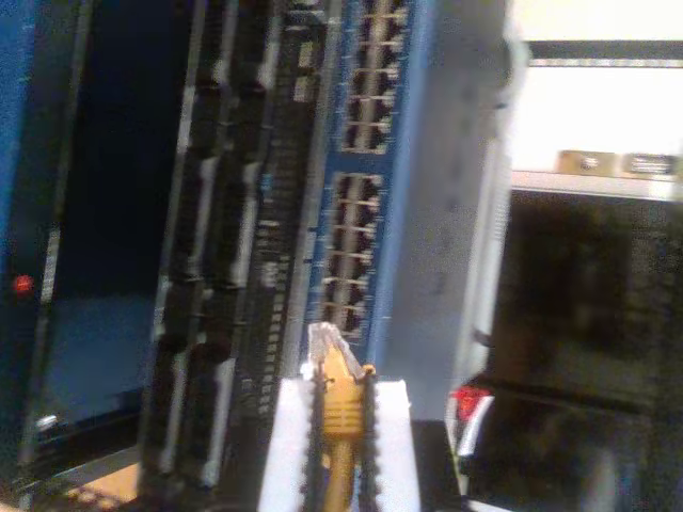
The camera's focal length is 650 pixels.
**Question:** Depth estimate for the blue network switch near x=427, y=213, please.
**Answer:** 15.6 in

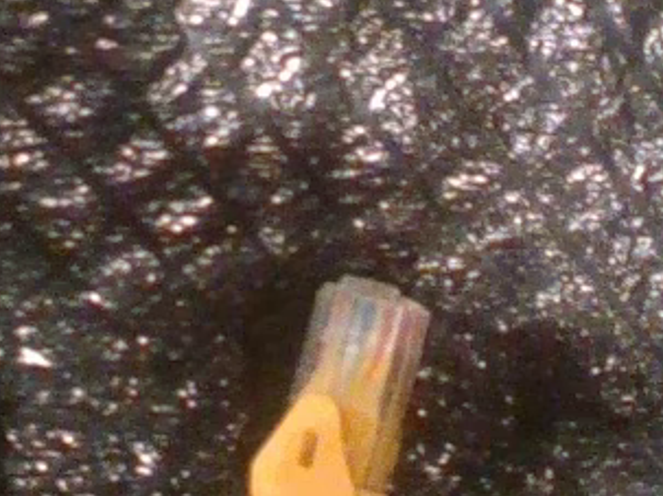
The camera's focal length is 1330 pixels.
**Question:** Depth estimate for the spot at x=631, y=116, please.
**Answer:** 5.9 in

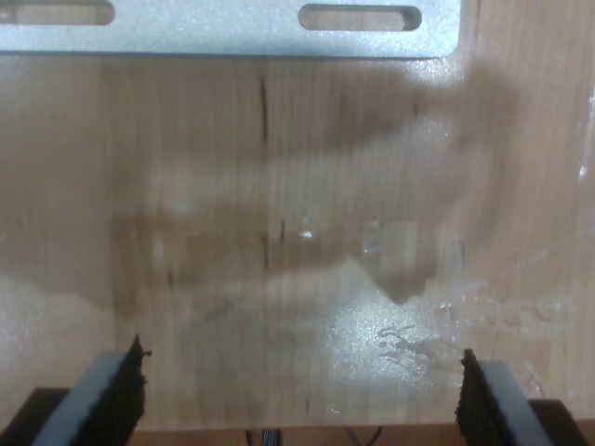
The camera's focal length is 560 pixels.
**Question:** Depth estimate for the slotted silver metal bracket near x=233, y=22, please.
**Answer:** 5.5 in

